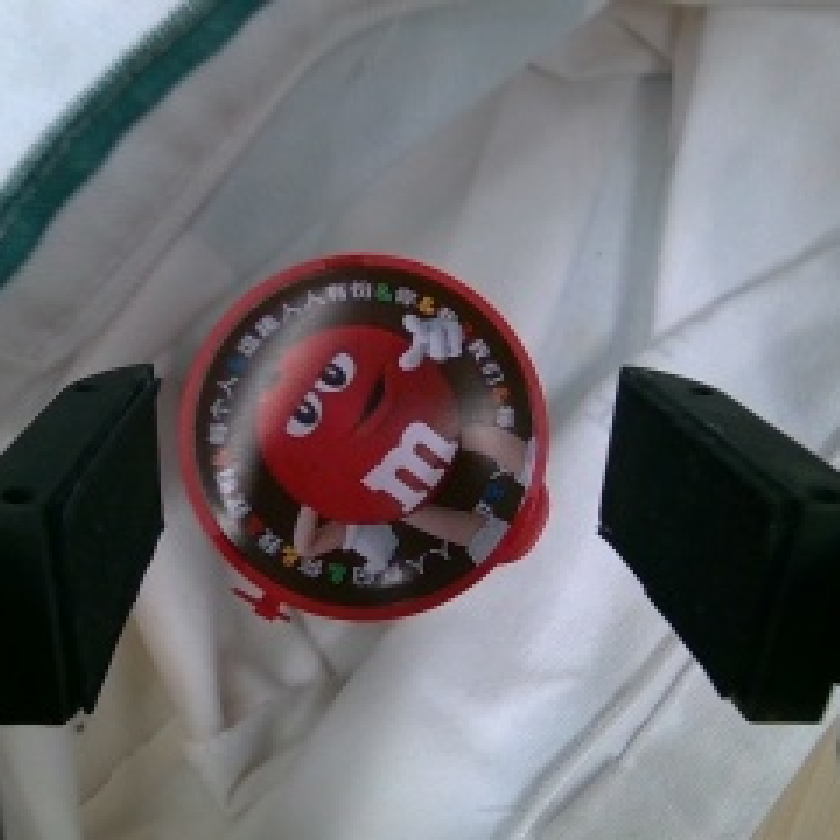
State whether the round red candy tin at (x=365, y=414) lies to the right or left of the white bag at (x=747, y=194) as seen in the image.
Left.
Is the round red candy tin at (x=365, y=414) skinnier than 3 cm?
Nope.
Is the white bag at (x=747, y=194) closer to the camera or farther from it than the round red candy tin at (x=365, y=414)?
Farther.
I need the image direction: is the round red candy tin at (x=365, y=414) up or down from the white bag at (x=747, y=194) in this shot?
Down.
